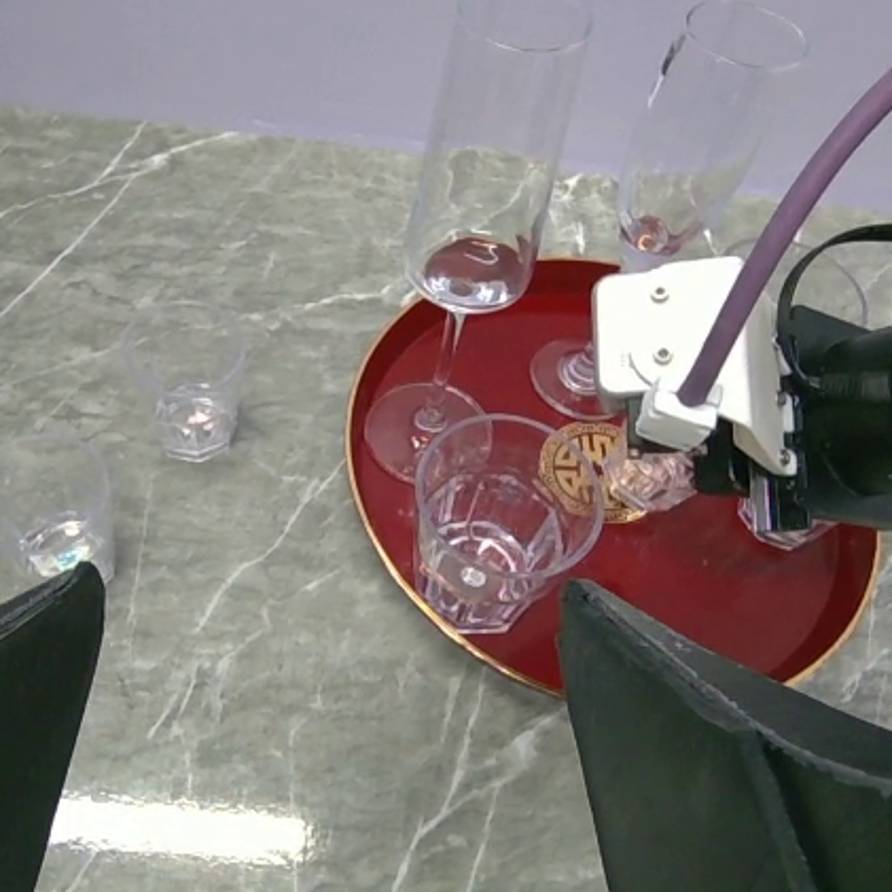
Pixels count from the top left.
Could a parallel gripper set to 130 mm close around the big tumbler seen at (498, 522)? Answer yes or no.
Yes
